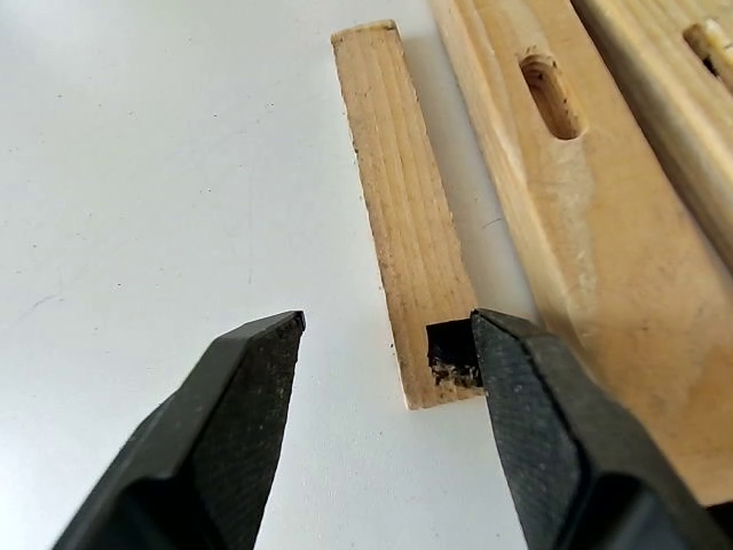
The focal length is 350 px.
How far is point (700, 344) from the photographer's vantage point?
84 millimetres

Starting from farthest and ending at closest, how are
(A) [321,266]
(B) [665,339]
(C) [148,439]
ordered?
(A) [321,266] → (B) [665,339] → (C) [148,439]

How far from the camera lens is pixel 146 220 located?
0.447 ft

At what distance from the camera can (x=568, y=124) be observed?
0.359 ft

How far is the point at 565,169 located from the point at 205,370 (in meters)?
0.107

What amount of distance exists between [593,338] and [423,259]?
0.051 m

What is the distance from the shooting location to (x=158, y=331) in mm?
123

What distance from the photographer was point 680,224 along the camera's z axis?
9.3cm

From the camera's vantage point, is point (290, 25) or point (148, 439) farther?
point (290, 25)

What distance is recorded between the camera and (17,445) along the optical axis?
115 mm

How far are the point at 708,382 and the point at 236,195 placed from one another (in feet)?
0.510

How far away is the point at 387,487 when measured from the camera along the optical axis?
99 mm

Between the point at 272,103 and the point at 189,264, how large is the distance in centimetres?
7.5

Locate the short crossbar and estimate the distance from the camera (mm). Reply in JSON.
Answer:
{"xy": [401, 217], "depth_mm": 116}

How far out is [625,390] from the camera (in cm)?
8.0

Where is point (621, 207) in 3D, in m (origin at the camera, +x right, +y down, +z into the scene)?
(0.068, -0.024, 0.095)

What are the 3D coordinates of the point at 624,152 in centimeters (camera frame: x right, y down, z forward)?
(7.2, -4.2, 10.1)

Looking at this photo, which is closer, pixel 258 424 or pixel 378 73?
pixel 258 424
